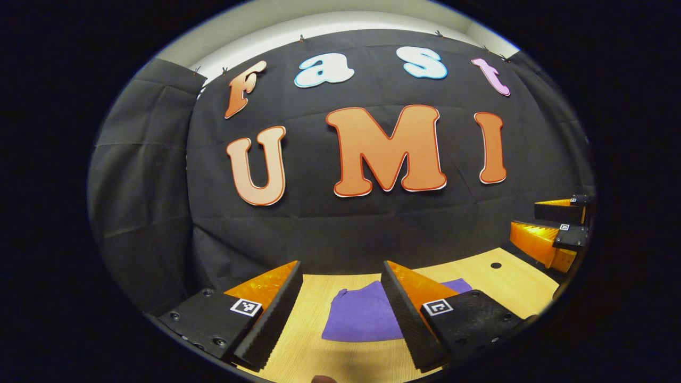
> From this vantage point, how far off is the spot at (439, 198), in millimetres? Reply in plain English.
In camera coordinates, the spot at (439, 198) has a depth of 482 mm.
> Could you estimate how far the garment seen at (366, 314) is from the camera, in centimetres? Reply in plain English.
The garment seen at (366, 314) is at a depth of 36.7 cm.
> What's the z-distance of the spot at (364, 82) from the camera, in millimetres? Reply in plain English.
The distance between the lens and the spot at (364, 82) is 457 mm.
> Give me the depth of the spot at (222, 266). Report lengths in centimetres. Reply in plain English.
Along the camera's viewing axis, the spot at (222, 266) is 68.8 cm out.
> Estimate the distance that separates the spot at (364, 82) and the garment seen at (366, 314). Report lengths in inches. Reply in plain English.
A straight line from the spot at (364, 82) to the garment seen at (366, 314) would be 32.6 in long.
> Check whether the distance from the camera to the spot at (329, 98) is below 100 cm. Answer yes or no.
yes
